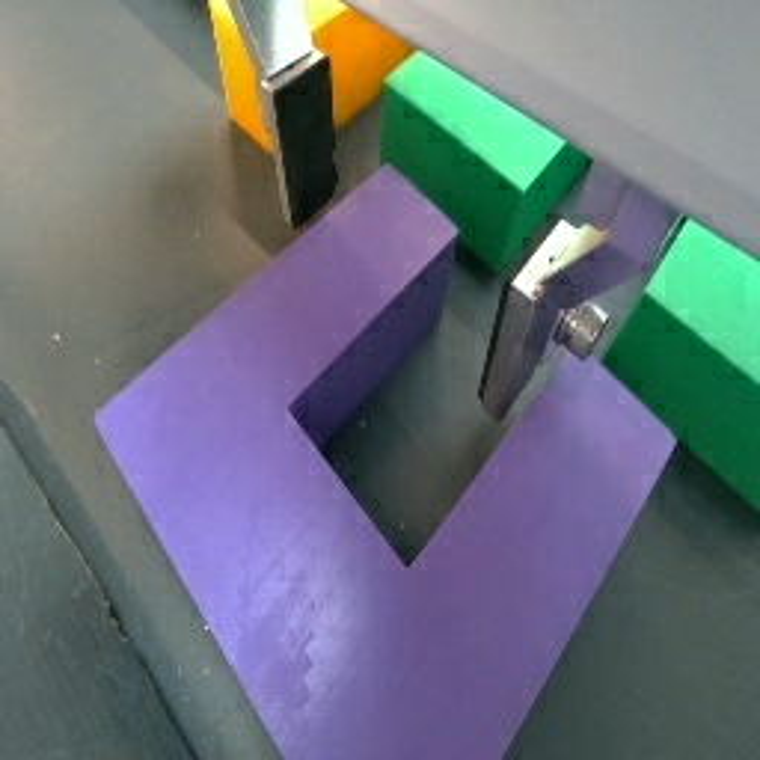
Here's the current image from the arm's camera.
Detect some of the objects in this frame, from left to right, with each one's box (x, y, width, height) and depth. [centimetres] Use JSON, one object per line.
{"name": "purple U-shaped block", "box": [98, 169, 576, 591], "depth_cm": 9.1}
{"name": "yellow block", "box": [208, 0, 205, 151], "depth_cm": 18.6}
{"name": "green block", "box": [380, 53, 208, 220], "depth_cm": 14.7}
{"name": "green block", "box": [606, 223, 154, 288], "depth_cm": 12.7}

